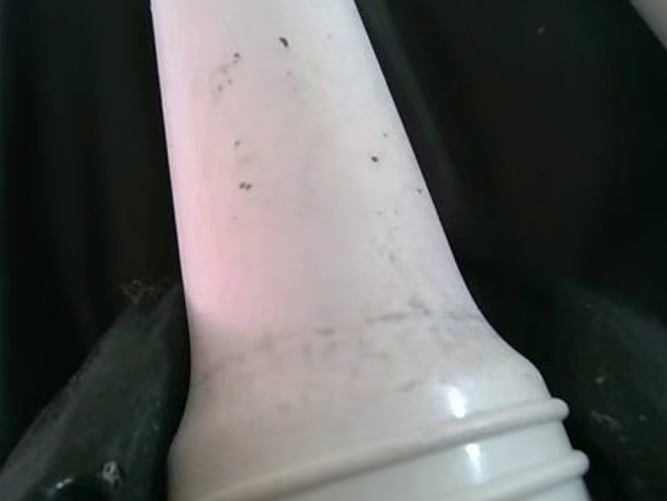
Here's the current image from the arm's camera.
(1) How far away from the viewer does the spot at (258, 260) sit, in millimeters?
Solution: Around 73mm
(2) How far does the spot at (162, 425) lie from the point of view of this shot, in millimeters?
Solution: Around 67mm
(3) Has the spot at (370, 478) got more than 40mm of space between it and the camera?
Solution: Yes
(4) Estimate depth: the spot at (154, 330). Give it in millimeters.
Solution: Around 72mm
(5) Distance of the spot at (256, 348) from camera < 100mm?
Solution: Yes
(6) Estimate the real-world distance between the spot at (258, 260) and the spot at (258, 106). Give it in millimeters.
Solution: Around 24mm
